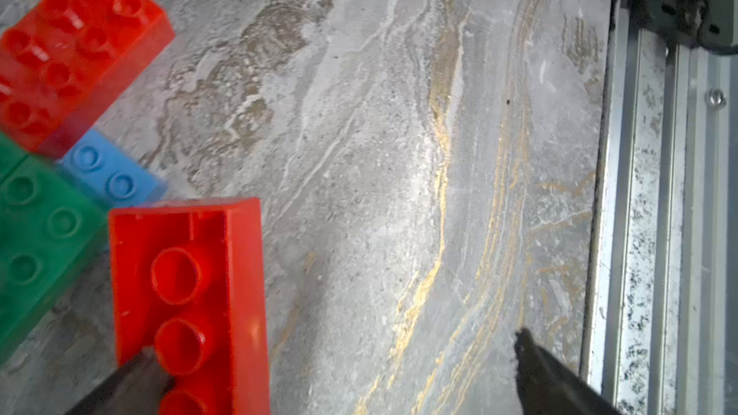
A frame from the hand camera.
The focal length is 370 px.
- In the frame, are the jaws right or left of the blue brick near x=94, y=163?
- Right
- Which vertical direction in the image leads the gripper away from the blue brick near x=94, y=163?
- Down
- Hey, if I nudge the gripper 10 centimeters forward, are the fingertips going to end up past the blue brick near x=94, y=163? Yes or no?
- Yes
